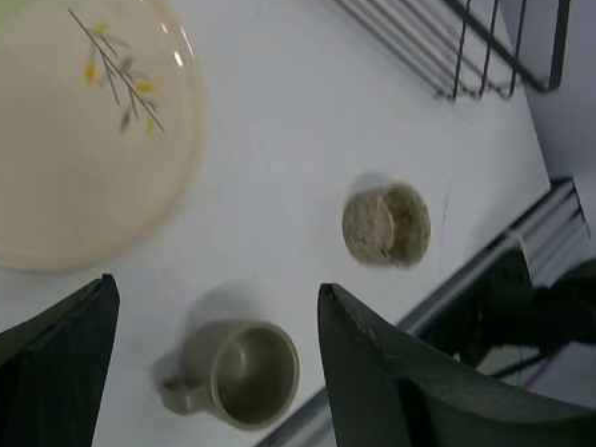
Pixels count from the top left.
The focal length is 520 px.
Input: What is the Euclidean distance from the gripper fingertips to the cup located at (236, 375)?
[A] 0.054 metres [B] 0.226 metres [C] 0.087 metres [D] 0.140 metres
Output: [B]
Input: Along the direction of approach, how far does the small speckled bowl located at (386, 222) lie ahead of the tips?
[A] 0.121 metres [B] 0.036 metres [C] 0.223 metres [D] 0.066 metres
Output: [C]
